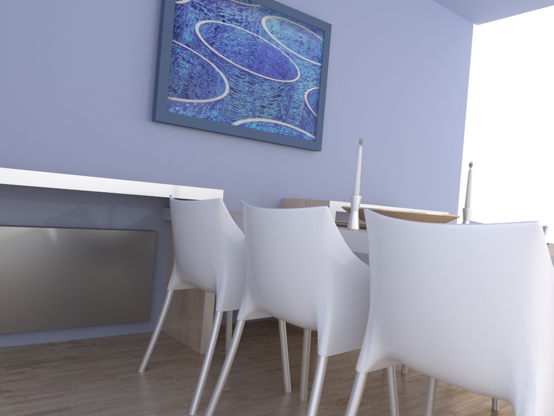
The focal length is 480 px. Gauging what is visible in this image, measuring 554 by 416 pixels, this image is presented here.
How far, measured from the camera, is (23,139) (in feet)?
7.56

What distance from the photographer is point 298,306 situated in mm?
1449

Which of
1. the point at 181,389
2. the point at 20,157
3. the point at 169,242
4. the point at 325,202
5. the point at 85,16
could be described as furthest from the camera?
the point at 325,202

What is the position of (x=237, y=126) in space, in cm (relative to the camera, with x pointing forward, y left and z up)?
(296, 24, 50)

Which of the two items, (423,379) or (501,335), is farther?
(423,379)

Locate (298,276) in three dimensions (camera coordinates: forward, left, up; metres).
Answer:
(1.43, -0.06, -0.20)

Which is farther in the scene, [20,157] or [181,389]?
[20,157]

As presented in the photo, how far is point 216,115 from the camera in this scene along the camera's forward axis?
9.42 feet

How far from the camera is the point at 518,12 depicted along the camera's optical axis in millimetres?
4318

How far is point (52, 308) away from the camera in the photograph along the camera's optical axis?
7.71ft

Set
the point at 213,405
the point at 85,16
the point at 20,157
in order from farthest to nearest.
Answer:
the point at 85,16
the point at 20,157
the point at 213,405

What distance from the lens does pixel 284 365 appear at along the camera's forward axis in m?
2.03

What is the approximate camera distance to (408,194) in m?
4.16

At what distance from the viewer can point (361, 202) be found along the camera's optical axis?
3800mm

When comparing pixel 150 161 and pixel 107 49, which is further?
pixel 150 161

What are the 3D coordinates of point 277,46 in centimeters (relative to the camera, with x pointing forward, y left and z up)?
(312, -1, 105)

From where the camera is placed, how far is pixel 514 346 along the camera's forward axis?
0.95 meters

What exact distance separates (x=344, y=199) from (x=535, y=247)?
9.10 ft

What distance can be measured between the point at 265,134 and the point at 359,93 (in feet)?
3.39

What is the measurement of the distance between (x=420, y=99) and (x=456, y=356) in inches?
139

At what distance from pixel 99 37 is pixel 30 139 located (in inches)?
25.2

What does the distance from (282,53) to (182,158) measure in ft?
3.24

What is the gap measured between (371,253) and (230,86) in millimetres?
1972
